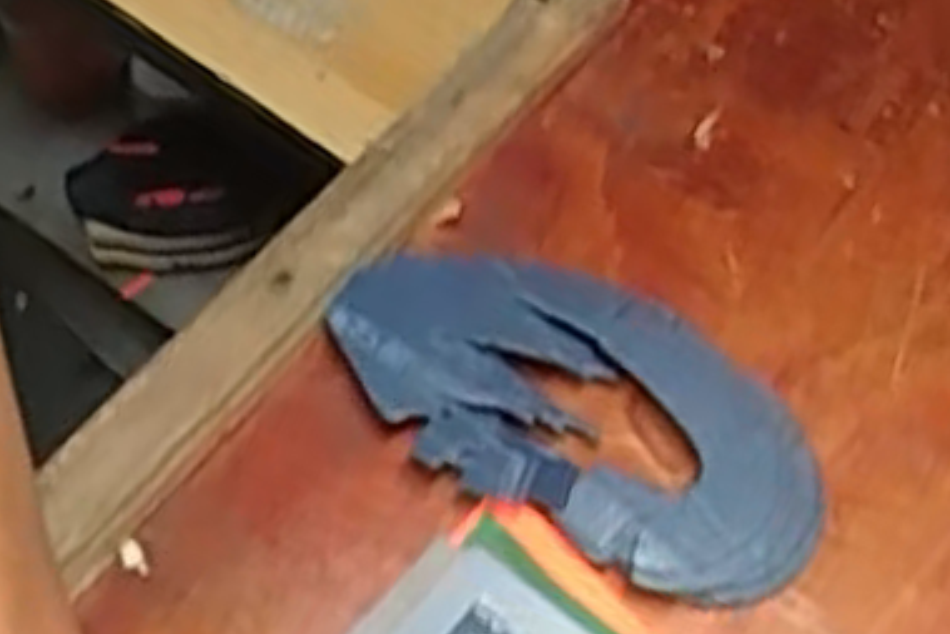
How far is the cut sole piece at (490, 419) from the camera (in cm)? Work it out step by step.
Endpoints: (347, 279), (816, 547)
Physical size ≈ 17.9 cm
Size in pixels = sqrt((816 - 347)^2 + (547 - 279)^2) = 540 px
Focal length ≈ 1630 px
Distance = focal length * physical size / size in pixels = 1630 * 17.9 / 540 = 54.0 cm
